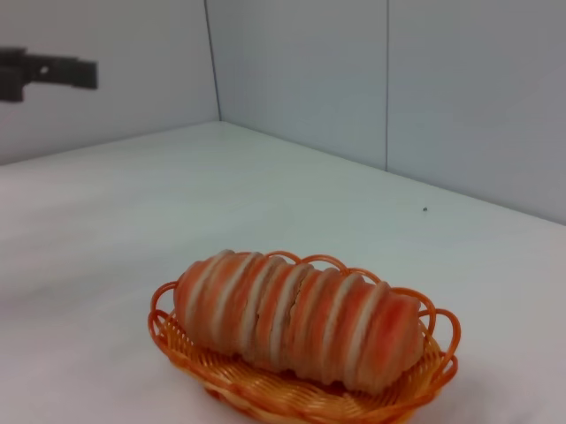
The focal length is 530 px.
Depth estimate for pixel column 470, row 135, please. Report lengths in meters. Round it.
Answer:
0.54 m.
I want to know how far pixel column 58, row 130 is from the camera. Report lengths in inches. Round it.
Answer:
33 in.
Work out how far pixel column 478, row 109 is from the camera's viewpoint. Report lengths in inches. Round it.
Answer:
21 in.
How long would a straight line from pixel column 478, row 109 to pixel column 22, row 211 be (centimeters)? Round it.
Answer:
50 cm.
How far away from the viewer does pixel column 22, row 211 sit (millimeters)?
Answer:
614 mm.
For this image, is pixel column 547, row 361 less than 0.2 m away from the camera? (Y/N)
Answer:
N.
